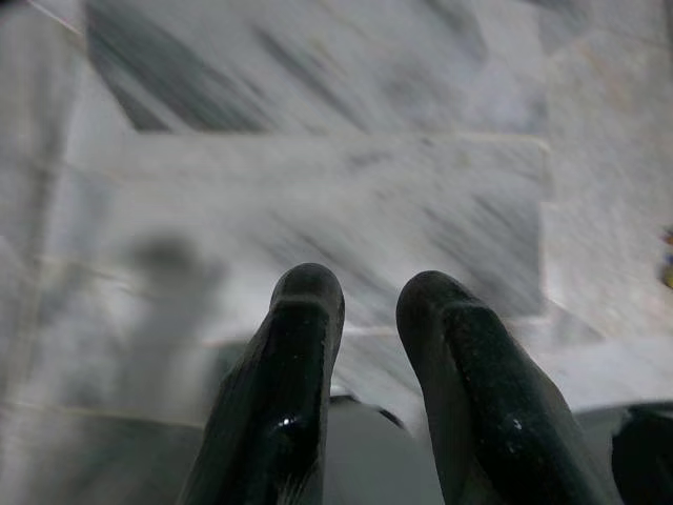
pixel 474,114 depth - 756 mm
additional distance pixel 357,209 beyond pixel 419,355 - 589 mm
Euclidean pixel 519,99–the marble floor at 314,189 - 429 mm
Euclidean pixel 357,209–pixel 548,193 - 350 mm
pixel 161,110 ↔ pixel 133,65 distance - 88 mm
viewer distance to pixel 161,110 - 655 mm
the marble floor at 314,189 camera depth - 670 mm
